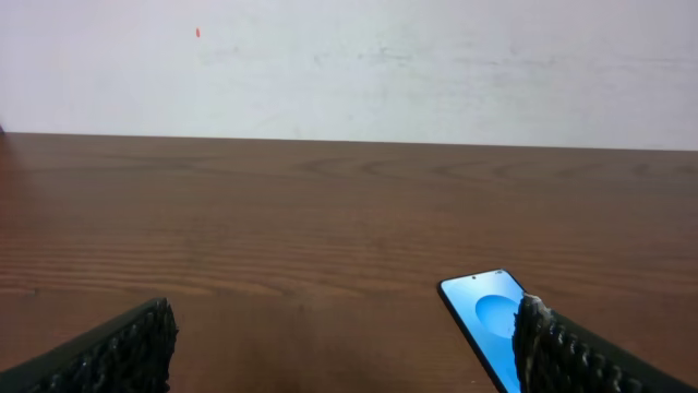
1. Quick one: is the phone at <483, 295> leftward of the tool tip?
No
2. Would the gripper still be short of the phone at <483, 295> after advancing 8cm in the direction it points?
Yes
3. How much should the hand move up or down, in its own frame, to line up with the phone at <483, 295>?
Down by 14.3cm
